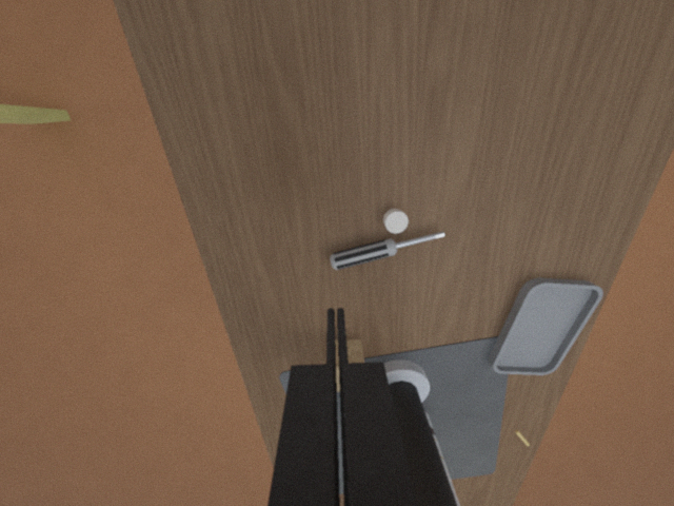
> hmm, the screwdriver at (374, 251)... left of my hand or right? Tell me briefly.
I'd say right.
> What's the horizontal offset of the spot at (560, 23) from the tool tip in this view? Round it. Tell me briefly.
From here, 19 centimetres to the right.
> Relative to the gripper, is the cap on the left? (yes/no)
no
